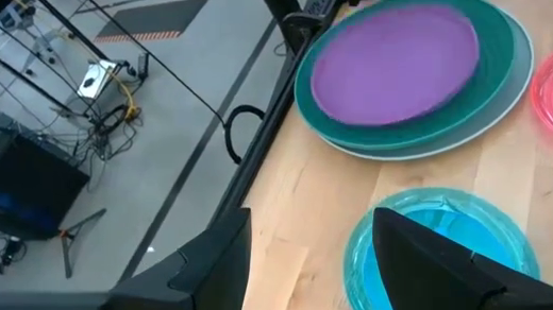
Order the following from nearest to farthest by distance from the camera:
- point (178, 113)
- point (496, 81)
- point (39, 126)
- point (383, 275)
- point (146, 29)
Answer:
point (383, 275) → point (496, 81) → point (178, 113) → point (39, 126) → point (146, 29)

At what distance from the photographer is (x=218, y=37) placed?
8.804 ft

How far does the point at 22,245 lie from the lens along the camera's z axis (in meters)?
2.345

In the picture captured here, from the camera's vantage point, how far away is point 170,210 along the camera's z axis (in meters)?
1.869

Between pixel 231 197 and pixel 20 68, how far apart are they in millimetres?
4157

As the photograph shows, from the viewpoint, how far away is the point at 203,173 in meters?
1.913

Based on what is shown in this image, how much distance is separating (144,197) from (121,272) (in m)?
0.443

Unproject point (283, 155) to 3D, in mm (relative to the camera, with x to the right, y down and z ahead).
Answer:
(9, 1, 460)

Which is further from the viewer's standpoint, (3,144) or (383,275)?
(3,144)

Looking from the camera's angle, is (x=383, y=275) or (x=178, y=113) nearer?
(x=383, y=275)

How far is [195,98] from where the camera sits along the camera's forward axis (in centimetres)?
237.1

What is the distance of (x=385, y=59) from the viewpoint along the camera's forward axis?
41.9 cm

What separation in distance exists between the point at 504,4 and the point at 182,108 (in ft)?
7.065

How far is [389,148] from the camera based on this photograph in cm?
35.1

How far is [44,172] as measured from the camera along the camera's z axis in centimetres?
216.8

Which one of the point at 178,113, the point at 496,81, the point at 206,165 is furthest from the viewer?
the point at 178,113

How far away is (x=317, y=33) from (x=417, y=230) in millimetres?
515

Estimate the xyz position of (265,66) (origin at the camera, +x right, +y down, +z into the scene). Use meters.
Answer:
(-0.071, -0.561, 2.209)

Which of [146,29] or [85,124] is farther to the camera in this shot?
[146,29]

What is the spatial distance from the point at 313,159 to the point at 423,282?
0.359 meters

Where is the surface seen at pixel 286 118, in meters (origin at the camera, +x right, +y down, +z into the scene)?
(0.014, -0.052, 0.496)

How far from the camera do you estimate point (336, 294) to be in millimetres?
329

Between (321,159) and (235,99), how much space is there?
5.887ft
